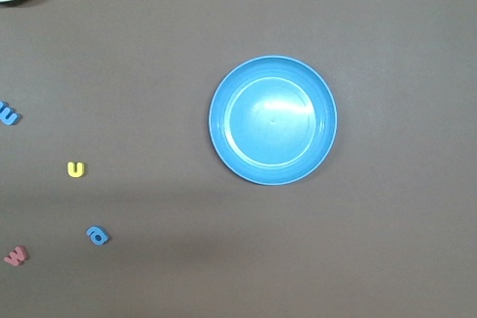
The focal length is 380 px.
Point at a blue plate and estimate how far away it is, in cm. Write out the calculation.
Pixel: (273, 114)
Edges: (272, 56), (272, 184)
Size in pixels = 184 − 56 = 128 px
True size ≈ 19.7 cm
Distance = focal length × true size ÷ size in pixels = 380 × 19.7 ÷ 128 = 58.5 cm
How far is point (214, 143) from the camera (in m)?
0.59
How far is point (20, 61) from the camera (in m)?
0.59
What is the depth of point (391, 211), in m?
0.63
